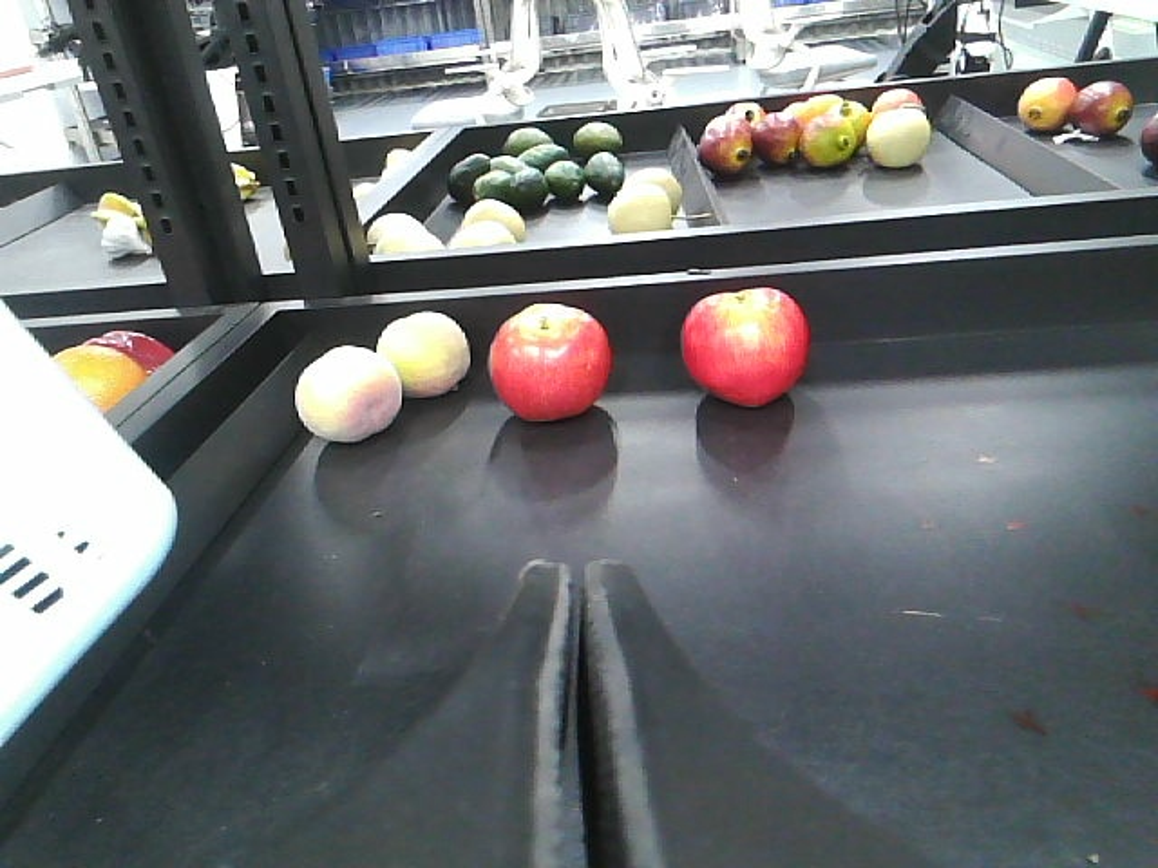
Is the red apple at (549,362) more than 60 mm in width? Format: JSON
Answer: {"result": true}
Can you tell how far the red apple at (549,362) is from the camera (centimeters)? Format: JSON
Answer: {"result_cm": 68.1}
